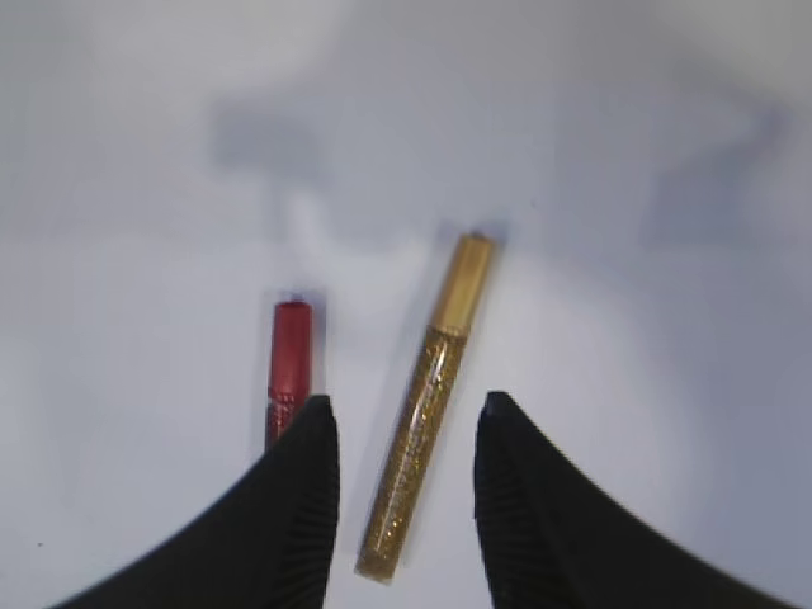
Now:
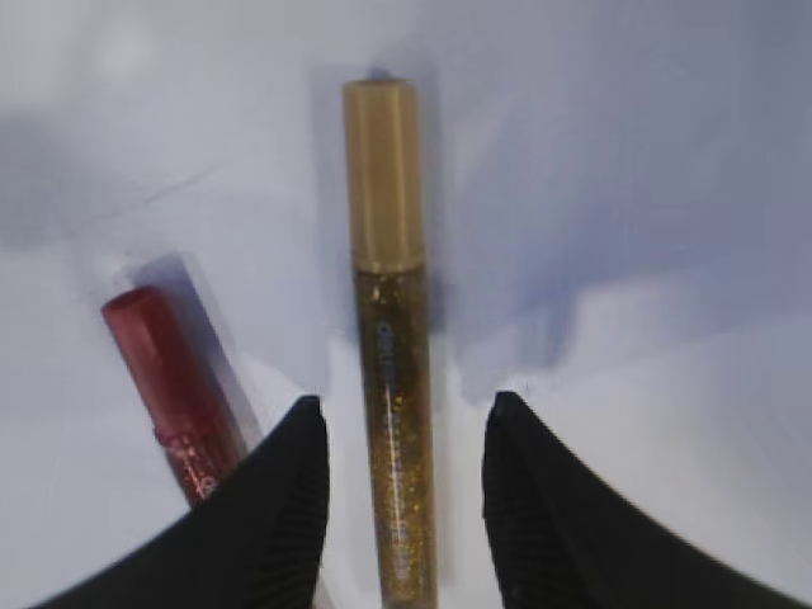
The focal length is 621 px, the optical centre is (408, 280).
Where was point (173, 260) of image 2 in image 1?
[321, 291]
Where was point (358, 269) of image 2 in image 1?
[432, 327]
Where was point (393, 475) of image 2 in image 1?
[404, 457]
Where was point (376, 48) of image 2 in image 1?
[479, 219]
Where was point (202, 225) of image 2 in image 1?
[348, 277]
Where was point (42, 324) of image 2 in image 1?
[224, 303]
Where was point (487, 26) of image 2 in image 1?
[538, 228]
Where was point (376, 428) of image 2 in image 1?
[404, 423]
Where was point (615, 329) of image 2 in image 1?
[559, 411]
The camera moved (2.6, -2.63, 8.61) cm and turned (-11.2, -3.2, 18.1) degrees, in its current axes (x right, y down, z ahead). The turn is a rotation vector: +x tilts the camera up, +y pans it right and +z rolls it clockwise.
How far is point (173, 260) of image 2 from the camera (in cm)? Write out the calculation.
Match in image 1: (321, 291)
Lens distortion: small
Corrected for the turn = (321, 291) rotated by (11.2, 3.2, -18.1) degrees = (343, 192)
Parallax in x = 343 - 173 = 170 px
Pixels from centre = 343 - 408 = -65 px
Depth = (focal length * move right - pixels from centre * move ahead) / parallax = (621 * 2.6 - (-65) * 8.61) / 170 = (1614.6 - (-559.65)) / 170 = 2174.25 / 170 = 12.8 cm
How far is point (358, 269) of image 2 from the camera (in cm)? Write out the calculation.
Match in image 1: (432, 327)
Lens distortion: small
Corrected for the turn = (432, 327) rotated by (11.2, 3.2, -18.1) degrees = (461, 192)
Parallax in x = 461 - 358 = 103 px
Pixels from centre = 461 - 408 = 53 px
Depth = (focal length * move right - pixels from centre * move ahead) / parallax = (621 * 2.6 - 53 * 8.61) / 103 = (1614.6 - 456.33) / 103 = 1158.27 / 103 = 11.2 cm
